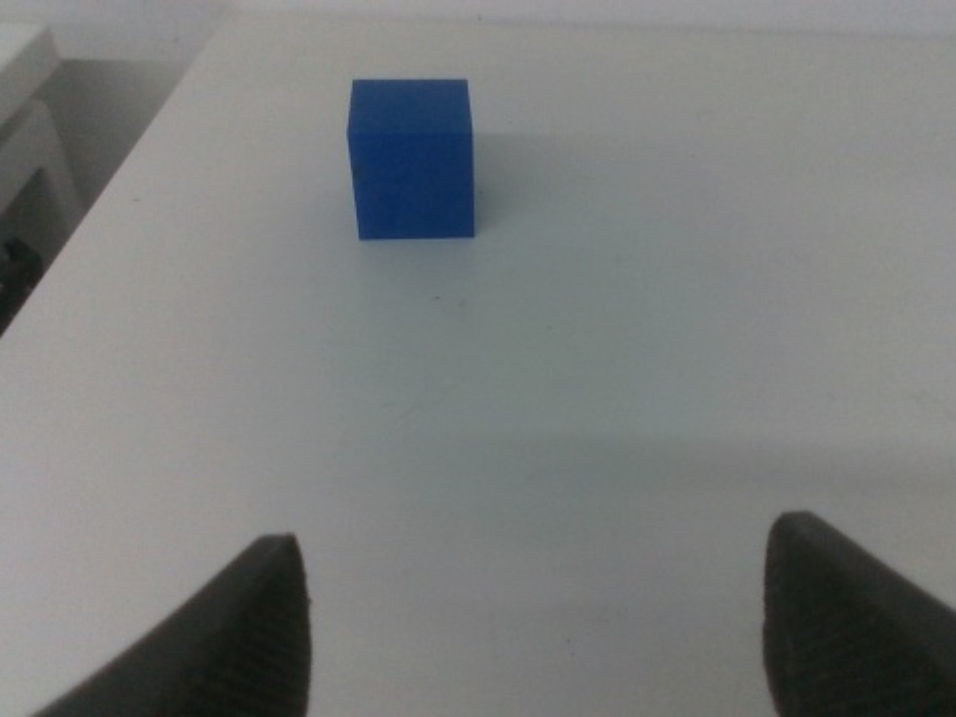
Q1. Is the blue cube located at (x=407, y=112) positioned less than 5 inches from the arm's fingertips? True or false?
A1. false

